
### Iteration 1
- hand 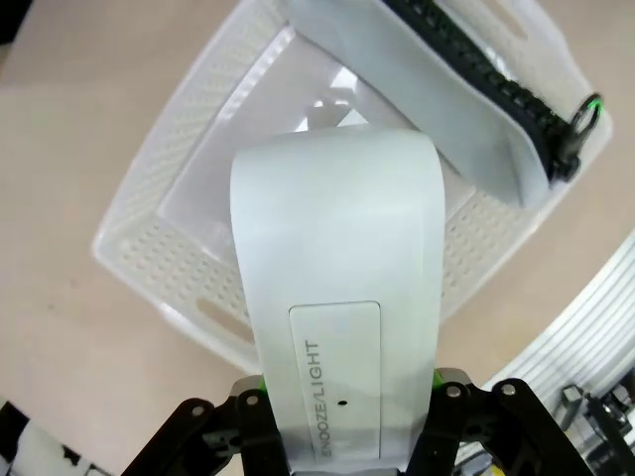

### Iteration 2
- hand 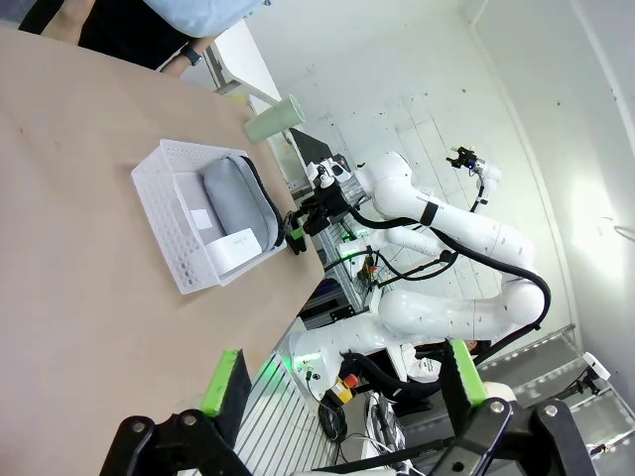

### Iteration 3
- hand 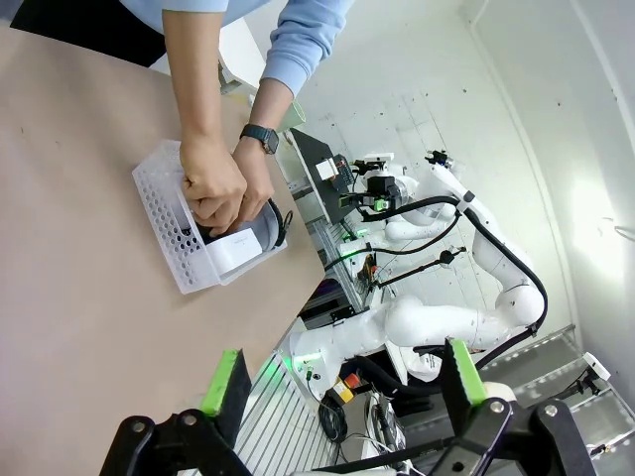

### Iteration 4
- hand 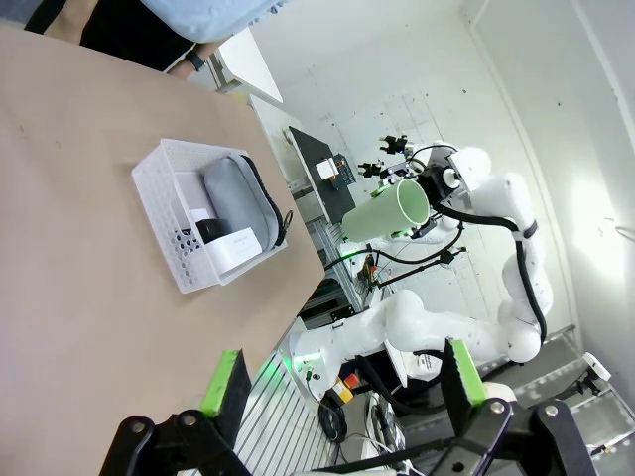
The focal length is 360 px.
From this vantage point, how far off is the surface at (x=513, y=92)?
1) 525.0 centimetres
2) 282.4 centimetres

2)

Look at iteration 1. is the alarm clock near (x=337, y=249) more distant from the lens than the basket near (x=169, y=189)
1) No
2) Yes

1)

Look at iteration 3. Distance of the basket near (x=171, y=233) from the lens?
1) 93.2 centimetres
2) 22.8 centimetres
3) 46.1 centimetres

3)

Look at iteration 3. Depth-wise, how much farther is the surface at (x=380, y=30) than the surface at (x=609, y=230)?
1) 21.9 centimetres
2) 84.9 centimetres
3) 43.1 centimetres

2)

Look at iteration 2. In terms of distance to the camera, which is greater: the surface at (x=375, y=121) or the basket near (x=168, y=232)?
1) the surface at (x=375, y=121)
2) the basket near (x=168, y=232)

1)

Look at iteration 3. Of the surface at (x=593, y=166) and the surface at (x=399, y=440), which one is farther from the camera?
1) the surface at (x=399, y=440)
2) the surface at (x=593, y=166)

2)

